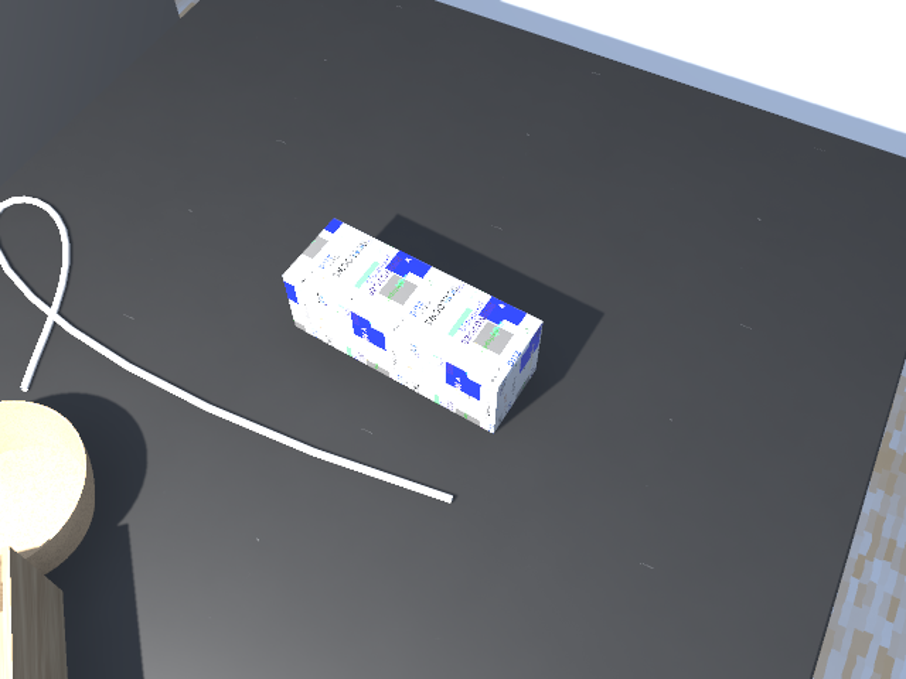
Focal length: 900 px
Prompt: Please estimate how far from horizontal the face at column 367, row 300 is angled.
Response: 0°

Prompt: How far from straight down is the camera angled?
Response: 33°

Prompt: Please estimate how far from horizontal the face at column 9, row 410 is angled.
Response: 83°

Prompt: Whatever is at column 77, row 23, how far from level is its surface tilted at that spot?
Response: 90°

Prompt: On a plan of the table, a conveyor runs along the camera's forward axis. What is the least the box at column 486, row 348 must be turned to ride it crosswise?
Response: 32°

